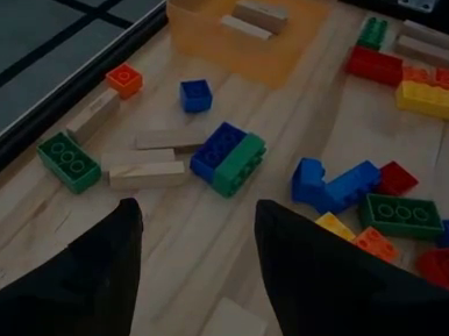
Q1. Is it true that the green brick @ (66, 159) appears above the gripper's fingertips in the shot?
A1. Yes.

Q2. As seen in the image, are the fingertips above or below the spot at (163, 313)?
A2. The fingertips appear above the spot at (163, 313) in the image.

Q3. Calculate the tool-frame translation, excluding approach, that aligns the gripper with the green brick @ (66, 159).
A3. The in-plane displacement from the gripper axis to the green brick @ (66, 159) amounts to 0.114 meters left and 0.079 meters down.

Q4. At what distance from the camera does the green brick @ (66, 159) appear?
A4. Depth: 0.381 meters.

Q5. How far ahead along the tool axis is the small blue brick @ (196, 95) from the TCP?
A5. About 0.336 meters along the axis.

